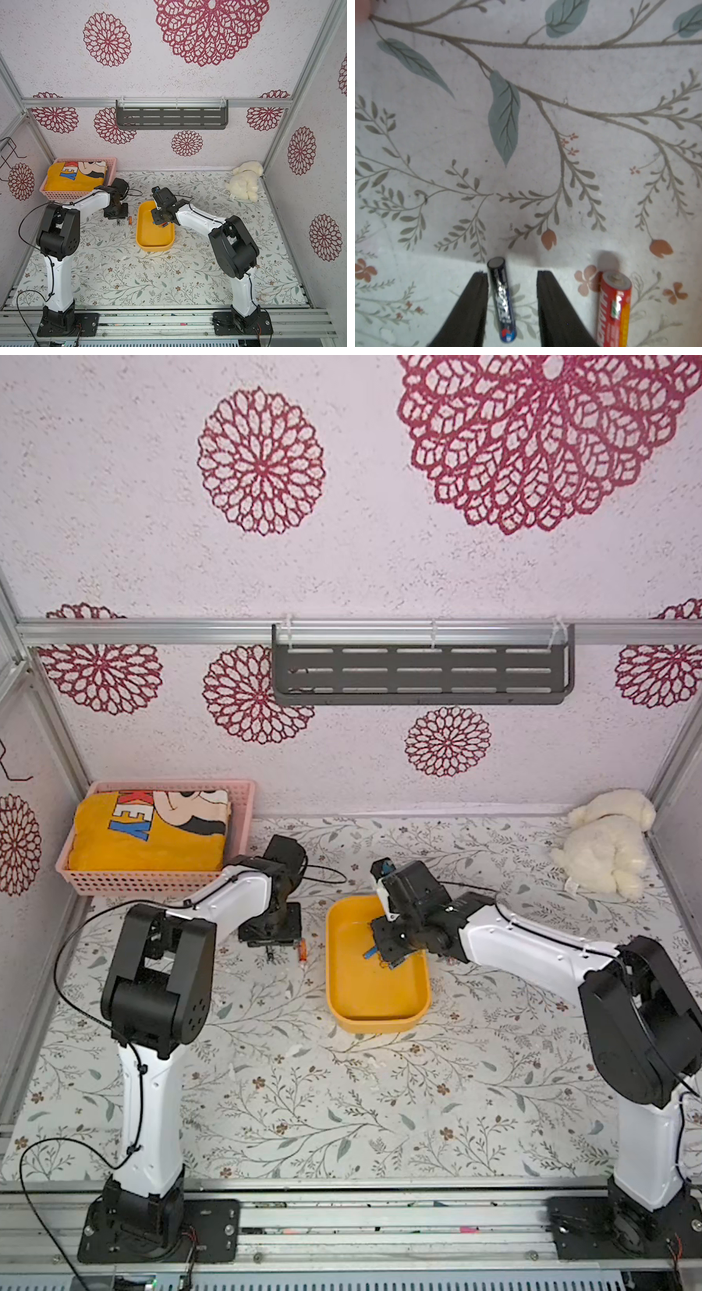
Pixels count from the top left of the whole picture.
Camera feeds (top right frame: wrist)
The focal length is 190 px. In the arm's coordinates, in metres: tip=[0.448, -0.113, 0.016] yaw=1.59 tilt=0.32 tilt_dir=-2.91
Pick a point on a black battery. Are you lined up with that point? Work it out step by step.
Black battery: pixel (500, 300)
Where the gripper would land: (519, 266)
Error right in the picture: about -0.006 m
Error up in the picture: about 0.007 m, after correcting for the viewing angle (in raw pixels, the point is below the landing spot)
Picture right, in the arm's axes = (cos(yaw), sin(yaw)) = (cos(1.59), sin(1.59)) = (-0.019, 1.000)
Picture up, in the arm's axes = (-sin(yaw), cos(yaw)) = (-1.000, -0.019)
Move = error right * picture right + error up * picture up = -0.006 * (-0.019, 1.000) + 0.007 * (-1.000, -0.019) = (-0.007, -0.006) m
Goal = tip + move = (0.448, -0.113) + (-0.007, -0.006) = (0.441, -0.119) m
Distance to move = sqrt((-0.007)^2 + (-0.006)^2) = 0.009 m
Lined up (within 0.02 m)? 0.009 < 0.02, so yes
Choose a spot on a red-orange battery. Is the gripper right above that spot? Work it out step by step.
Red-orange battery: pixel (614, 309)
Where the gripper would land: (519, 266)
Error right in the picture: about 0.047 m
Error up in the picture: about -0.013 m
Picture right, in the arm's axes = (cos(yaw), sin(yaw)) = (cos(1.59), sin(1.59)) = (-0.019, 1.000)
Picture up, in the arm's axes = (-sin(yaw), cos(yaw)) = (-1.000, -0.019)
Move = error right * picture right + error up * picture up = 0.047 * (-0.019, 1.000) + (-0.013) * (-1.000, -0.019) = (0.012, 0.047) m
Goal = tip + move = (0.448, -0.113) + (0.012, 0.047) = (0.460, -0.066) m
Distance to move = sqrt(0.012^2 + 0.047^2) = 0.049 m
Lined up (within 0.02 m)? 0.049 >= 0.02, so no
